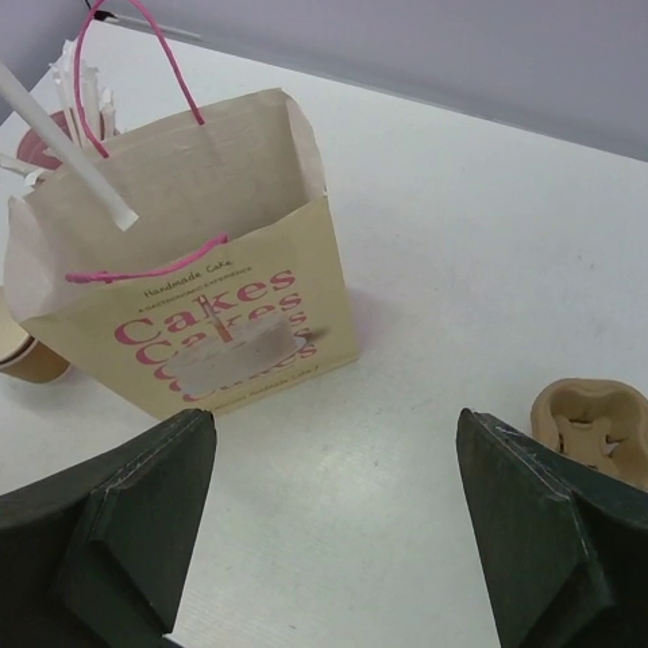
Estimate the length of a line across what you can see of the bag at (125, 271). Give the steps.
Real size ≈ 21.6 cm
Opposite edges: (5, 295), (333, 231)
Size in the image = √((333 - 5)² + (295 - 231)²) = 334 px
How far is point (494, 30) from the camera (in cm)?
62.3
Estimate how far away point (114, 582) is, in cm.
8.1
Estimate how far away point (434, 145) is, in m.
0.70
